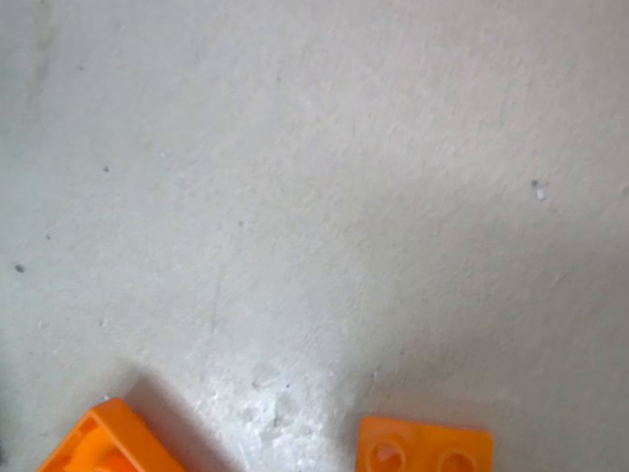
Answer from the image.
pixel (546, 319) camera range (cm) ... 10.1
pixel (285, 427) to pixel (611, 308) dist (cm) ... 8.8
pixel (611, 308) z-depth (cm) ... 9.6
